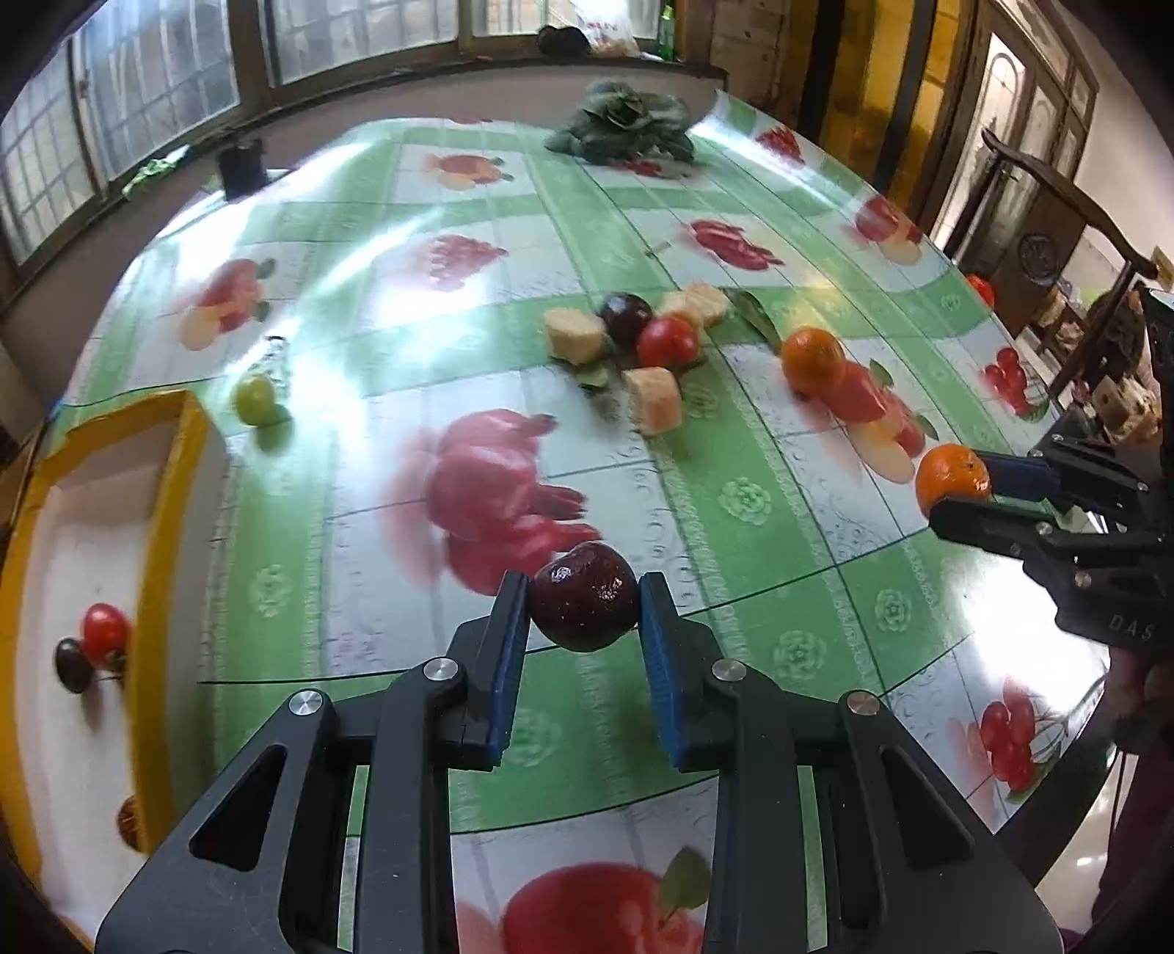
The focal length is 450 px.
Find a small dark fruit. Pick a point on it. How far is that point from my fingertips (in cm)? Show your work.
Where the fingertips would meet: pixel (580, 597), depth ≈ 13.1 cm
Small dark fruit: pixel (585, 597), depth ≈ 10.9 cm
Forward = object depth - fingertip depth = 10.9 - 13.1 = -2.2 cm
Right of the fingertips ≈ 0.1 cm
Down from the fingertips ≈ -0.6 cm
Total distance = √(forward² + right² + down²) = √((-2.2)² + 0.1² + (-0.6)²) = 2.3 cm
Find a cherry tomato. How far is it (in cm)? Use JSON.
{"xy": [670, 343], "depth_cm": 20.2}
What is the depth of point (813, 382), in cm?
20.6
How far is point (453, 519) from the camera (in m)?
0.17
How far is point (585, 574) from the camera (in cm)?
11.2
